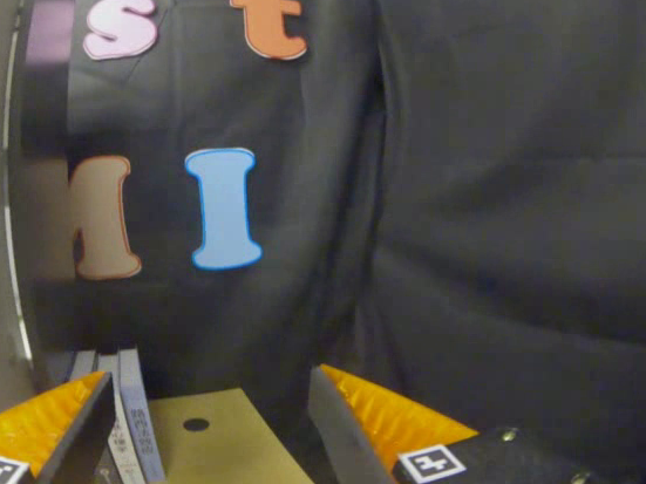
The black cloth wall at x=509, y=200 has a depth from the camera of 29 in.
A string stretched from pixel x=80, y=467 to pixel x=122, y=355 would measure 24 in.
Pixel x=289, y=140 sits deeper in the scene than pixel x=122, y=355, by 14 in.
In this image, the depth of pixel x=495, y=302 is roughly 31 in.
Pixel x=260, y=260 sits 37 in from the camera.
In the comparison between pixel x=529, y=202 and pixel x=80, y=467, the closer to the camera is pixel x=80, y=467.
